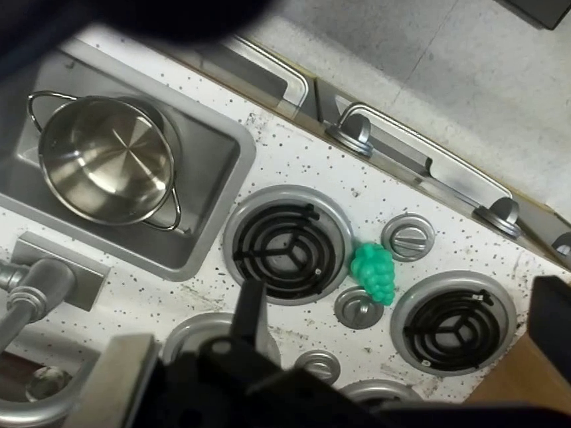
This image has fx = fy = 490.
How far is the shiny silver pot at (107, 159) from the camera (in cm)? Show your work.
Physical size ≈ 13.4 cm
Edges: (37, 155), (175, 165)
Apparent size = √((175 - 37)² + (165 - 155)²) = 138 px
Depth = focal length · physical size / apparent size = 490 · 13.4 / 138 = 47.6 cm
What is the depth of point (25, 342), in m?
0.557
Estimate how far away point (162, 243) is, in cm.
52.2
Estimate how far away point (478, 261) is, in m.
0.512
